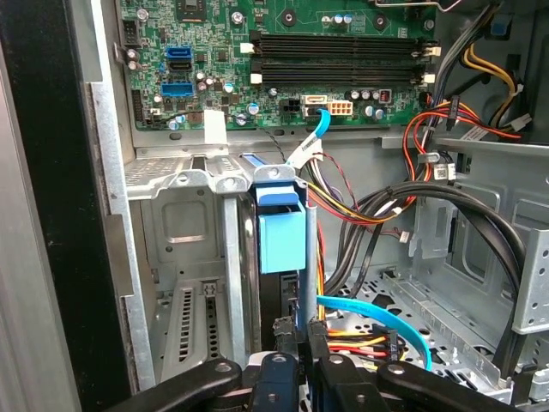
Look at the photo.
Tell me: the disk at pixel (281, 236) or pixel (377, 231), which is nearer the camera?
the disk at pixel (281, 236)
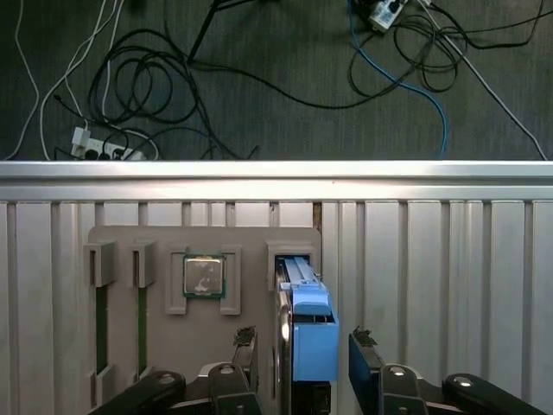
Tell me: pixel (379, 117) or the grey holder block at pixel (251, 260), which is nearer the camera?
the grey holder block at pixel (251, 260)
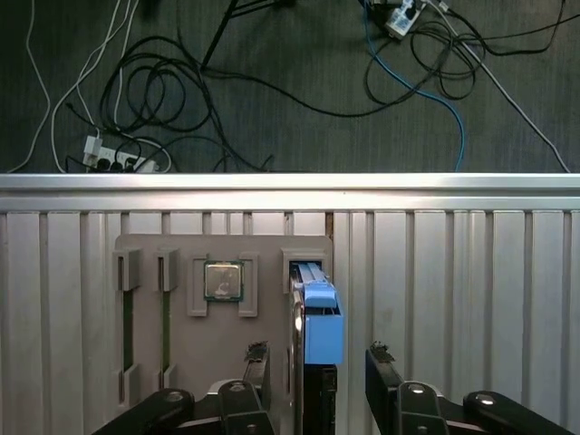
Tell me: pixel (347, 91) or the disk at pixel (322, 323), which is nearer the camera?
the disk at pixel (322, 323)
